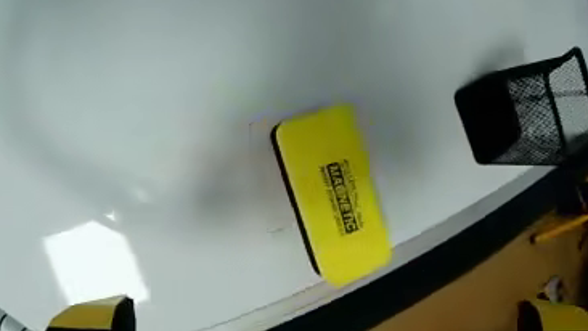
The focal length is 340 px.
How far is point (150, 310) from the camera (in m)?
0.184
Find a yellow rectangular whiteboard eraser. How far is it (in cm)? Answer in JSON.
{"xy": [320, 147], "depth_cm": 20.1}
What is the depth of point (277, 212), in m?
0.218
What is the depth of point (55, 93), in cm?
16.1
